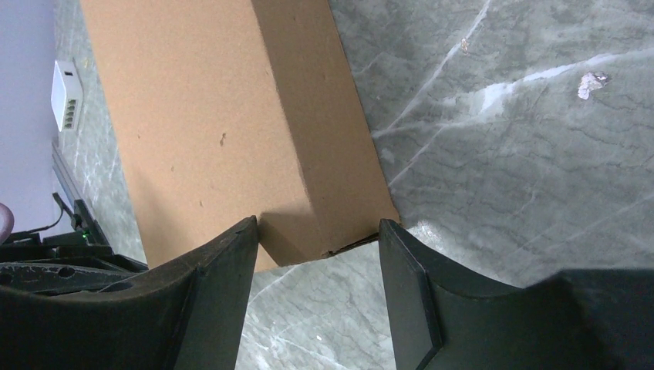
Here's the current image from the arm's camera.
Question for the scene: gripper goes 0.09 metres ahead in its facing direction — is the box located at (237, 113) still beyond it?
no
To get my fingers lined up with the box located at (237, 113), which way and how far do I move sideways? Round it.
0.04 metres left, more or less.
